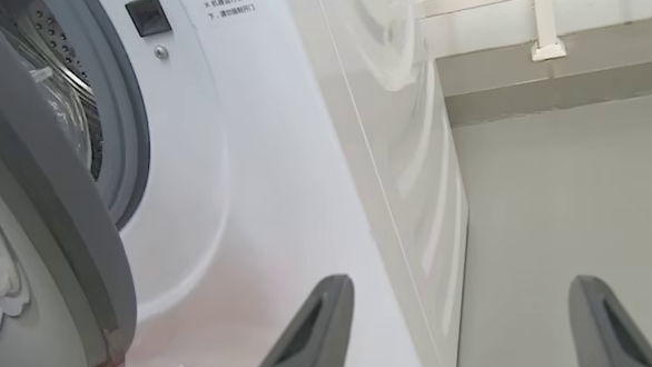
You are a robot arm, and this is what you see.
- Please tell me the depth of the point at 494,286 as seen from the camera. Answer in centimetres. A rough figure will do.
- Approximately 74 cm.
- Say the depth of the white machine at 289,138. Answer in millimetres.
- About 395 mm.
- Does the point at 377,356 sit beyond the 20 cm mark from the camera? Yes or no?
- yes
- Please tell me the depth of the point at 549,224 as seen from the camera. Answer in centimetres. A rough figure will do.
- Around 81 cm.
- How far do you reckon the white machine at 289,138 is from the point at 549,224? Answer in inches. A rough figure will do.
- roughly 22 in
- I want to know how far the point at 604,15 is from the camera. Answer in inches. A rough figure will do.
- Close to 47 in.
